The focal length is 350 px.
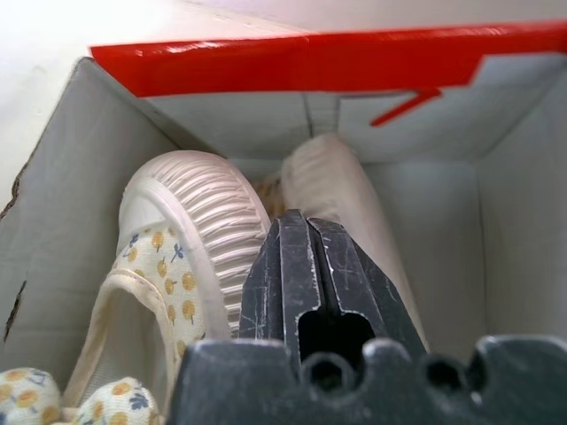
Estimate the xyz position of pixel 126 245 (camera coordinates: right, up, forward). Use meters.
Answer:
(-0.054, -0.012, 0.123)

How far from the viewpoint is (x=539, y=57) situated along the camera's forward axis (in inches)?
3.39

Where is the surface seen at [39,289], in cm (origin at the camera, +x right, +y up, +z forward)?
(-8.1, -2.6, 11.6)

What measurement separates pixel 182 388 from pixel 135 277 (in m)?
0.076

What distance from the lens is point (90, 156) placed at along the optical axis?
0.119 m

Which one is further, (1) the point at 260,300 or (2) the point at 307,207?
(2) the point at 307,207

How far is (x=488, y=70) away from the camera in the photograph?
0.298 ft

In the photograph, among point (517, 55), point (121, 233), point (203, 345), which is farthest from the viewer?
point (121, 233)

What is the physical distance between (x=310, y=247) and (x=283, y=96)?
0.057m

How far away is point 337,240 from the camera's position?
73 millimetres

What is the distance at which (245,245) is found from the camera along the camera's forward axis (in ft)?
0.304

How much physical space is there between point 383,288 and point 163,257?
68 mm

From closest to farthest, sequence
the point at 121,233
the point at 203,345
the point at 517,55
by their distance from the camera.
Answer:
the point at 203,345, the point at 517,55, the point at 121,233

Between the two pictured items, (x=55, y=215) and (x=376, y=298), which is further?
(x=55, y=215)

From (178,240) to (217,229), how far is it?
0.045 feet

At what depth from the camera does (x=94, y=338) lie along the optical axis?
0.126 metres

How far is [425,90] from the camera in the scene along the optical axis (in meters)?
0.101

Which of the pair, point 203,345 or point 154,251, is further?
point 154,251

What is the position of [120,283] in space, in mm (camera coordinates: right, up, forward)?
(-53, -24, 116)

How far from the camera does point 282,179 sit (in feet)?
0.399

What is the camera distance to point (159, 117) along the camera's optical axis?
12.6 centimetres

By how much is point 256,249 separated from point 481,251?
0.087 meters
